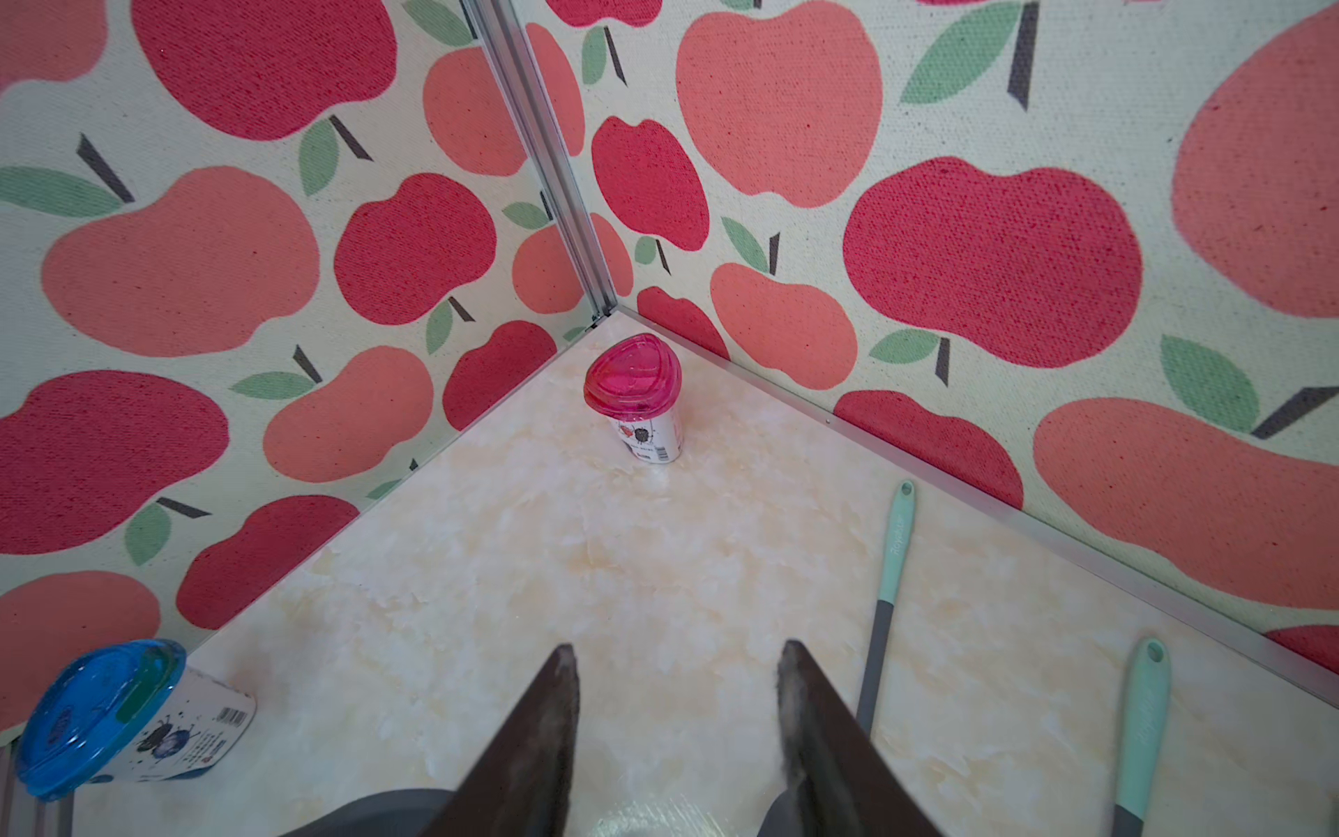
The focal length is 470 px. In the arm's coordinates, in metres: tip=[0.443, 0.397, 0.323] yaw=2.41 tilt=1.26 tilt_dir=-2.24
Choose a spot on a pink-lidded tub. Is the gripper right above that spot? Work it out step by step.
Pink-lidded tub: pixel (634, 376)
Going straight down, the gripper lands at: (767, 834)
Error right in the picture ≈ -0.076 m
Error up in the picture ≈ 0.299 m
Picture right, in the arm's axes = (cos(yaw), sin(yaw)) = (cos(2.41), sin(2.41)) = (-0.744, 0.668)
Picture up, in the arm's axes = (-sin(yaw), cos(yaw)) = (-0.668, -0.744)
Move = error right * picture right + error up * picture up = -0.076 * (-0.744, 0.668) + 0.299 * (-0.668, -0.744) = (-0.143, -0.273) m
Target = tip + move = (0.443, 0.397) + (-0.143, -0.273) = (0.300, 0.124) m
Distance to move = sqrt((-0.143)^2 + (-0.273)^2) = 0.308 m
Lined up (within 0.02 m)? 0.308 >= 0.02, so no
